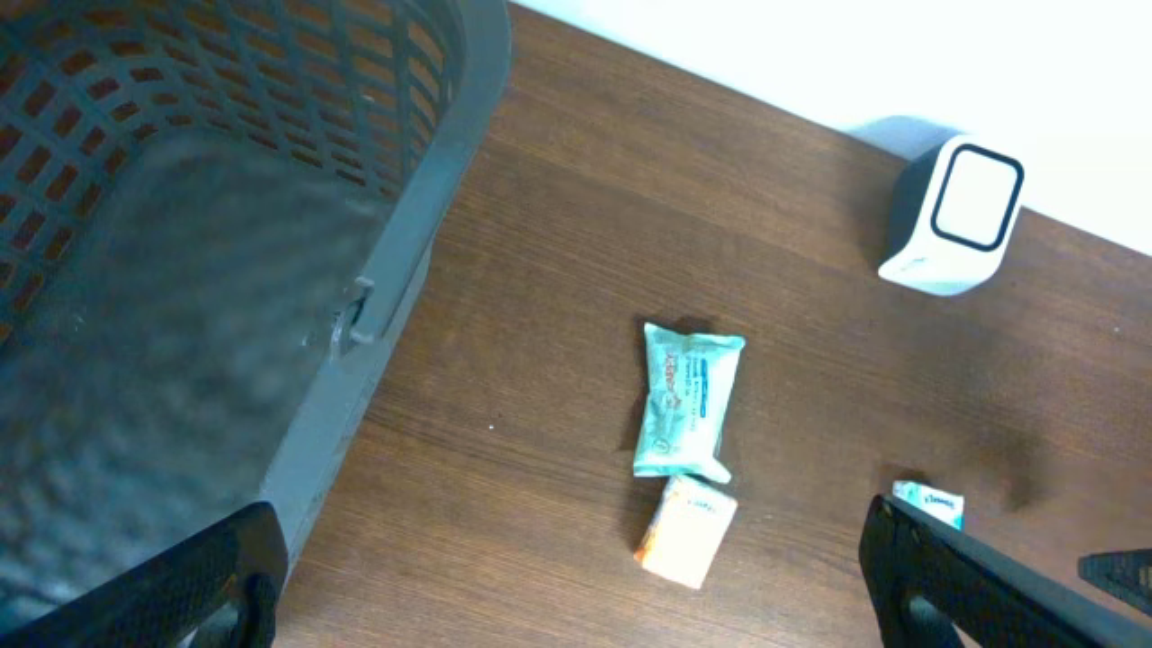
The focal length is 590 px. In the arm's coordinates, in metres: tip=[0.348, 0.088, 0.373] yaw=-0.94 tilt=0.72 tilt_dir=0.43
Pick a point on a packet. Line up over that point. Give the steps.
Packet: at (693, 360)
Where the gripper would land: (489, 485)
Offset right in the picture ≈ 0.164 m
Offset up in the picture ≈ 0.102 m
Picture right, in the arm's axes = (cos(yaw), sin(yaw)) = (cos(-0.94), sin(-0.94)) = (0.590, -0.808)
Picture up, in the arm's axes = (-sin(yaw), cos(yaw)) = (0.808, 0.590)
Move = offset right × picture right + offset up × picture up = 0.164 × (0.590, -0.808) + 0.102 × (0.808, 0.590) = (0.179, -0.072) m
New position = tip + move = (0.348, 0.088) + (0.179, -0.072) = (0.527, 0.016) m
Distance to move = √(0.179² + (-0.072)²) = 0.193 m
Lined up to begin with (within 0.02 m)? 0.193 ≥ 0.02, so no
